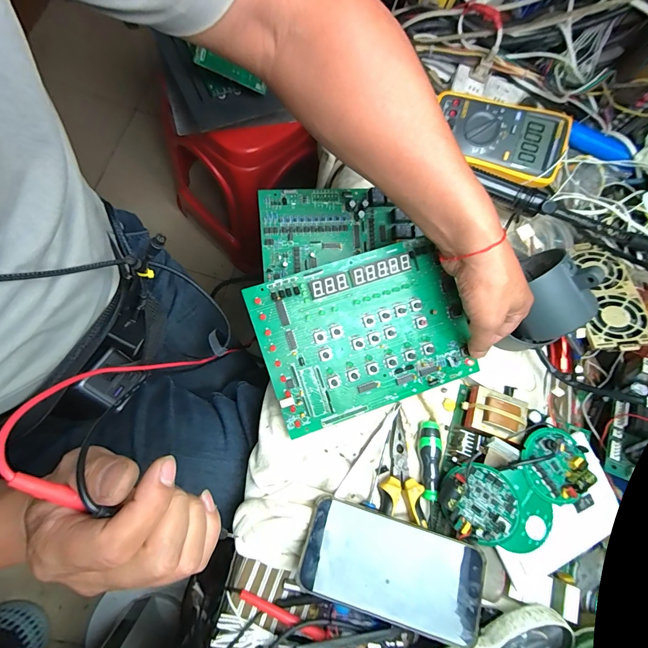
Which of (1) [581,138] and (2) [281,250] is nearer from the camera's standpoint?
(2) [281,250]

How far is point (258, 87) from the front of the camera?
0.578m

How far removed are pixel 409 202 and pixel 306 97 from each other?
0.112 meters

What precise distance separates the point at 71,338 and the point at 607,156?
68.8 cm

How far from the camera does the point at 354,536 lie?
0.312 meters

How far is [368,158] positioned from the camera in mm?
266

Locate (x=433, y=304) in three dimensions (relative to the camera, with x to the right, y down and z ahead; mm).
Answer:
(117, -21, 359)

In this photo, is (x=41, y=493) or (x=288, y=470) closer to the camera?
(x=41, y=493)

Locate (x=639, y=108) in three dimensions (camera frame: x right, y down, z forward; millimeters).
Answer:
(454, -310, 484)

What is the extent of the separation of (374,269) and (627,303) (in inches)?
12.03

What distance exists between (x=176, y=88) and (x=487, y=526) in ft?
2.656

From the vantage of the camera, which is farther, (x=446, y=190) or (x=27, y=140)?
(x=446, y=190)

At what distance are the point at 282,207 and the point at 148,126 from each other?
3.556 feet

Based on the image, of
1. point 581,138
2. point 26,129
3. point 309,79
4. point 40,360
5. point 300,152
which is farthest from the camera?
point 300,152

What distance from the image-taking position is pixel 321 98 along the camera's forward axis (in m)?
0.242

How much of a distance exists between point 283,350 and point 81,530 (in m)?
0.205

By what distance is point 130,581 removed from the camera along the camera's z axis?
0.560ft

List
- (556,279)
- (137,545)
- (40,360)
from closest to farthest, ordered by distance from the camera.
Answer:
(137,545) < (40,360) < (556,279)

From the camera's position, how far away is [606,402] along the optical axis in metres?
0.406

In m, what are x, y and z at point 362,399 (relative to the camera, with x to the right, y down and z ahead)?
(0.040, 0.079, 0.352)

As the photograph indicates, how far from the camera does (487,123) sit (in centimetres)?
43.3

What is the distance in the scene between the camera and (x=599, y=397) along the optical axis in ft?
1.345

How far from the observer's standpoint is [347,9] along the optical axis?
0.682 ft
